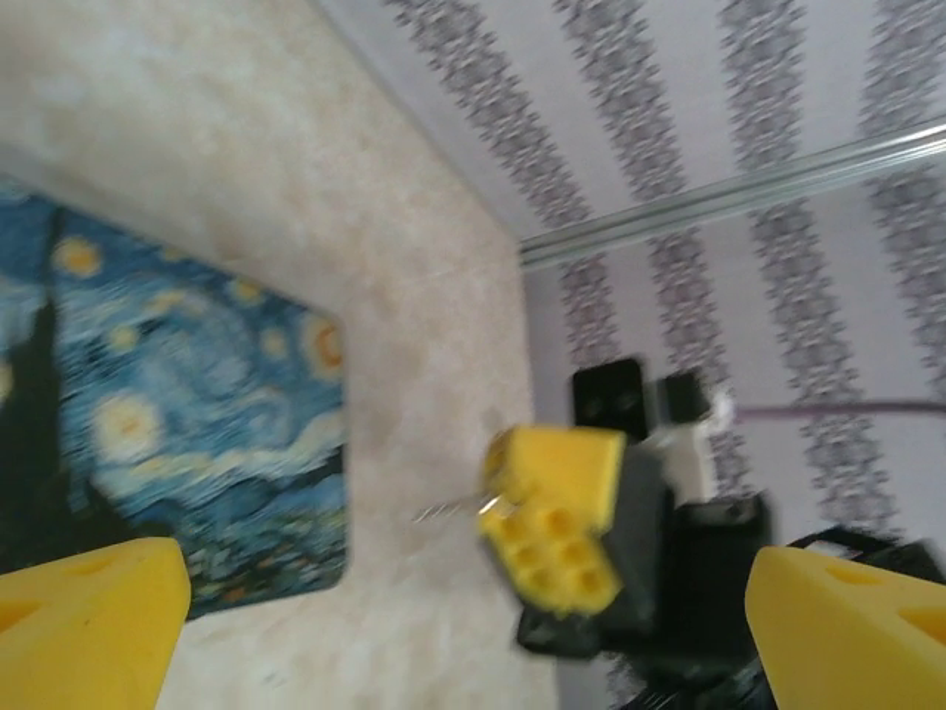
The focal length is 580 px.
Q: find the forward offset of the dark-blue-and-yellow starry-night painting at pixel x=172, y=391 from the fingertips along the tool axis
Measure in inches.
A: Roughly 4 in.
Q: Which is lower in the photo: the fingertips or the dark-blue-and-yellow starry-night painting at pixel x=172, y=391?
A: The fingertips are lower in the photo.
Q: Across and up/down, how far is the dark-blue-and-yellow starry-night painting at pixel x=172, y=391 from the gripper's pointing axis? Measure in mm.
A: The gripper should go 103 mm left and 26 mm down.
